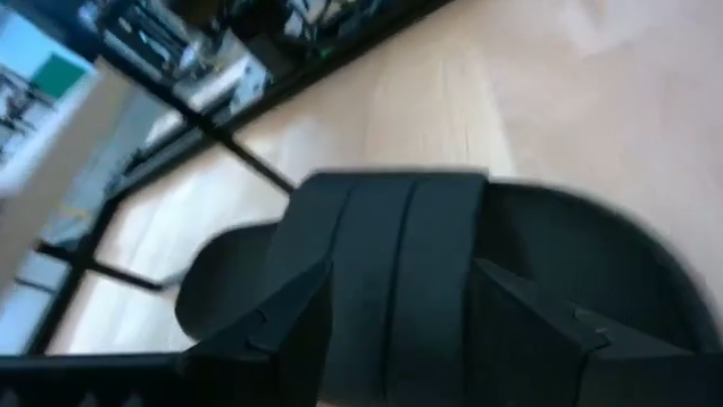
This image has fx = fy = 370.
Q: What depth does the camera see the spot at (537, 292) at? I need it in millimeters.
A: 81 mm
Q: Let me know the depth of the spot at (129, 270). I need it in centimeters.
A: 41.8 cm
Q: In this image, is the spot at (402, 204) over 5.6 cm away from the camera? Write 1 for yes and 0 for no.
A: 1
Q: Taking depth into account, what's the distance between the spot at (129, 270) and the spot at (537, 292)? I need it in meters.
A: 0.458 m
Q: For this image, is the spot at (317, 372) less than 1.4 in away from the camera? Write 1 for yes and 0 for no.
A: 0
